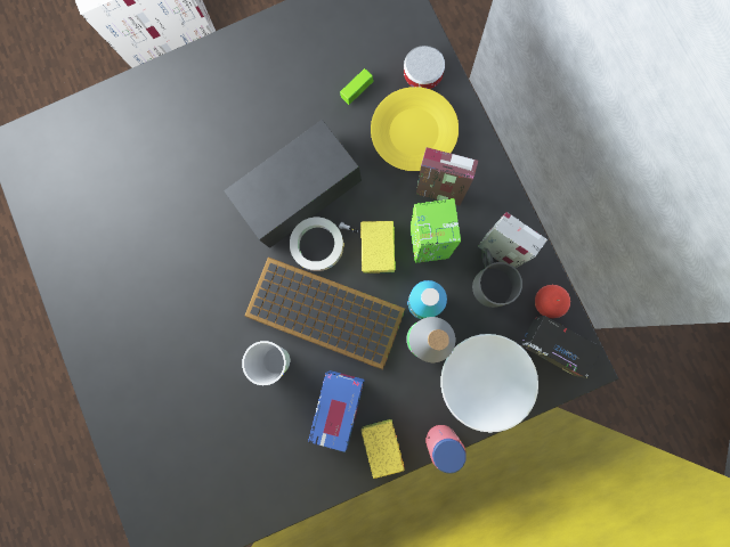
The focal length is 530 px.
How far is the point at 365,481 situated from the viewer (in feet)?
3.427

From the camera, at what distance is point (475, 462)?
147.2 centimetres

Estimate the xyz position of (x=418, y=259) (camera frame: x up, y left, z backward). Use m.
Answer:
(0.028, -0.104, -1.042)

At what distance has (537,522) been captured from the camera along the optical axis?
95.0 cm

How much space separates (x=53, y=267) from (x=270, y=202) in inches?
19.89

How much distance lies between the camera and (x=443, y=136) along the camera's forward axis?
1.113 meters

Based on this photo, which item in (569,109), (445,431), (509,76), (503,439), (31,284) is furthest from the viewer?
(31,284)

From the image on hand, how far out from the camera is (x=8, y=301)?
2028 mm

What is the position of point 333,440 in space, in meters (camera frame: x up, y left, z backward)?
(-0.308, 0.058, -0.982)

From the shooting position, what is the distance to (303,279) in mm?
1082

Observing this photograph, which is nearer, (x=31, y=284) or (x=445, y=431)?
(x=445, y=431)

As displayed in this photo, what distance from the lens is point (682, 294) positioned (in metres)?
1.278

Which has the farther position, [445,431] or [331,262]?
[331,262]

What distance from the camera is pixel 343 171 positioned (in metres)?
1.027

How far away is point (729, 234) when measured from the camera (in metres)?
1.033

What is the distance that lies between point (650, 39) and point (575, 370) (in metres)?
0.644

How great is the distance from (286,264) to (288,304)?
0.082 m

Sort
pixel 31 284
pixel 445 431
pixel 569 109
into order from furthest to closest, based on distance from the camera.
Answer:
pixel 31 284 > pixel 569 109 > pixel 445 431

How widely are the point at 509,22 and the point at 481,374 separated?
1.055 metres

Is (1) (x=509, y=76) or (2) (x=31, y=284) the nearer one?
(1) (x=509, y=76)

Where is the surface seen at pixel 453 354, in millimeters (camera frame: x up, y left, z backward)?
(-157, -170, -1026)

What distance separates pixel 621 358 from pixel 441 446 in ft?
4.131

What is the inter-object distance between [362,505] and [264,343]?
2.595 ft
